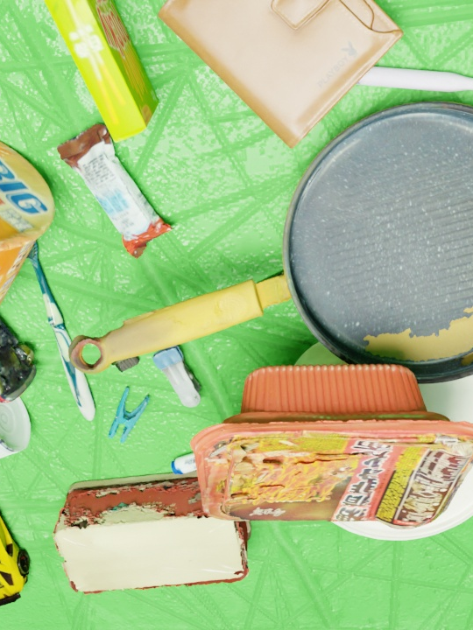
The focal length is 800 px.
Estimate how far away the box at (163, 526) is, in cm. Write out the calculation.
Endpoints: (53, 538), (248, 523)
True span: about 17.7 cm
Span in the image = sqrt((248 - 53)^2 + (538 - 523)^2) = 196 px
Distance from the camera = focal length * true span / span in the image = 800 * 17.7 / 196 = 72.2 cm
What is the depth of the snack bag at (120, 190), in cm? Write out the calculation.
Endpoints: (68, 140), (142, 253)
True span: about 10.2 cm
Span in the image = sqrt((142 - 68)^2 + (253 - 140)^2) = 135 px
Distance from the camera = focal length * true span / span in the image = 800 * 10.2 / 135 = 60.4 cm
